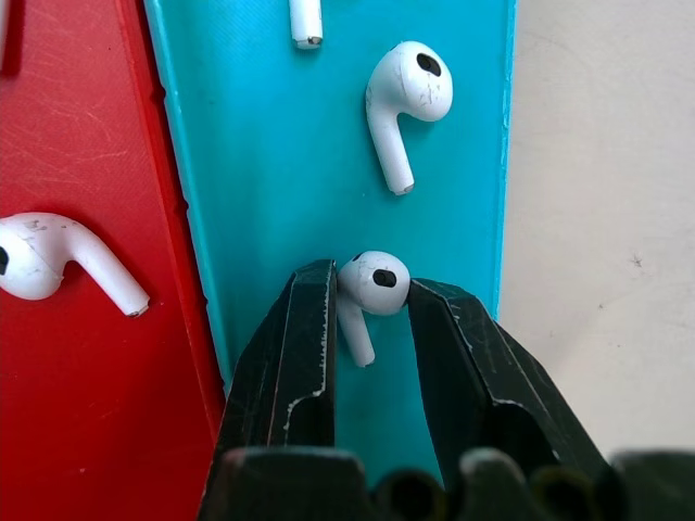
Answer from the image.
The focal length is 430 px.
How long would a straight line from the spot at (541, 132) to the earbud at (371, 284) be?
6.1 centimetres
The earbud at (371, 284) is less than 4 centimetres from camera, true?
no
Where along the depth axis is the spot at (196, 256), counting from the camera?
9.0 centimetres
